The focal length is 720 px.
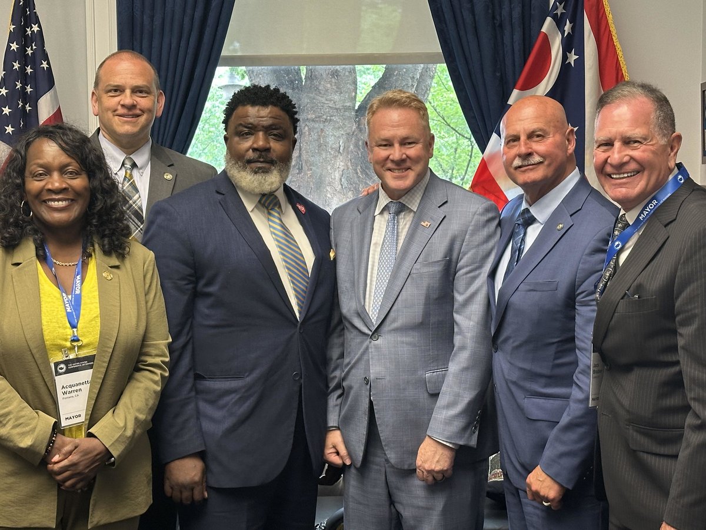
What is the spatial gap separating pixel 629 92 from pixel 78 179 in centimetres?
160

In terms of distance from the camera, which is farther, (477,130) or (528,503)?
(477,130)

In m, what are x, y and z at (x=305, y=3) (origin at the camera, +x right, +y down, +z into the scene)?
(-0.29, -1.60, 4.41)

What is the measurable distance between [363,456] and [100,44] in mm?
3129

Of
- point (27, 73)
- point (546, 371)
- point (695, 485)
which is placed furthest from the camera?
point (27, 73)

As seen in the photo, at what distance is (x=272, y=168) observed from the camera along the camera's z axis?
2520mm

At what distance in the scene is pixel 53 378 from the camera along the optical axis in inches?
79.7

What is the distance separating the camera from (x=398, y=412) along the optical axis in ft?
7.70

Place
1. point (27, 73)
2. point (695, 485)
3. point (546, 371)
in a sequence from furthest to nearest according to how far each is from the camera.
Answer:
point (27, 73) → point (546, 371) → point (695, 485)

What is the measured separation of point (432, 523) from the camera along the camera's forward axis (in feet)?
7.59

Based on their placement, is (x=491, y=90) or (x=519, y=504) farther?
(x=491, y=90)

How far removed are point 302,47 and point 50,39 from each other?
4.98 feet

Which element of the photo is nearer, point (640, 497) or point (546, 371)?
point (640, 497)

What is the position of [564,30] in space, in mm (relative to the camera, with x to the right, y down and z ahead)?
(1208, -1336, 4105)

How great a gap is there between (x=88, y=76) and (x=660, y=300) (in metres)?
3.69

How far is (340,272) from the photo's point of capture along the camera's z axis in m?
2.53

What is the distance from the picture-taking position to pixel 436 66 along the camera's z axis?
4.59 meters

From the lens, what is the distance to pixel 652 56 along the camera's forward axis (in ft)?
14.1

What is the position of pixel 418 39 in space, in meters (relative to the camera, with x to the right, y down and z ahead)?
(0.41, -1.39, 4.44)

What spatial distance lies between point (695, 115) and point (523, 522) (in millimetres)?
3022

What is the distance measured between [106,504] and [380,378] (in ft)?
2.98

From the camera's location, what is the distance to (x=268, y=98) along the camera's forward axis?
2.55 m

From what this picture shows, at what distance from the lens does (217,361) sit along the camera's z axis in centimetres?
236
